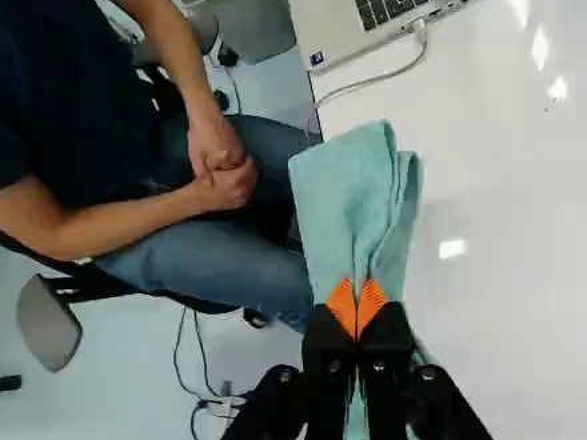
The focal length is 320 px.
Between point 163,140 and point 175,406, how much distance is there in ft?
3.807

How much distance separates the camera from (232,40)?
1.561 m

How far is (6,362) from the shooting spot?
1986 mm

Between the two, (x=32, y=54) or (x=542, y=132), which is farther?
(x=32, y=54)

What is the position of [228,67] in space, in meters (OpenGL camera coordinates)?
(-0.314, 0.778, -1.767)

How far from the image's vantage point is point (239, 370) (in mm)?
1300

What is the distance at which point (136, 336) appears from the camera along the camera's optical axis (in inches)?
62.73

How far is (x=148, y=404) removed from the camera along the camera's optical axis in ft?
4.787

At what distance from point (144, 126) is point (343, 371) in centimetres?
71.0

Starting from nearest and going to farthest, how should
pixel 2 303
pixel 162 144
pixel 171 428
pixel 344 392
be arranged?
pixel 344 392 → pixel 162 144 → pixel 171 428 → pixel 2 303

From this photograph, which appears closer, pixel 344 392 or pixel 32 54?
pixel 344 392

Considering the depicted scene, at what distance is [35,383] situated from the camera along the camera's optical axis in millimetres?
1824

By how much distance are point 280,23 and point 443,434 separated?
1.691 meters

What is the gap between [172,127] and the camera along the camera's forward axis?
75.7 cm

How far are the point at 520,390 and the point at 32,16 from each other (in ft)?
2.522

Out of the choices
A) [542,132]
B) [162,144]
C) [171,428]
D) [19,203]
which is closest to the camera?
[542,132]

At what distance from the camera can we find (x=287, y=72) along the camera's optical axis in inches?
62.13

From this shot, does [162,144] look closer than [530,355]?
No

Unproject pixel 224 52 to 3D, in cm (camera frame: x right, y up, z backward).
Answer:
(-32.5, 82.8, -172.2)

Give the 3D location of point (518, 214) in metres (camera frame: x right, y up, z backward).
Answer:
(0.234, 0.007, -0.299)

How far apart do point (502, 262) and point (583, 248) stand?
0.075 m

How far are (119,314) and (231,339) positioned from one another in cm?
65.5

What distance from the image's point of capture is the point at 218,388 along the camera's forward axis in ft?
4.338
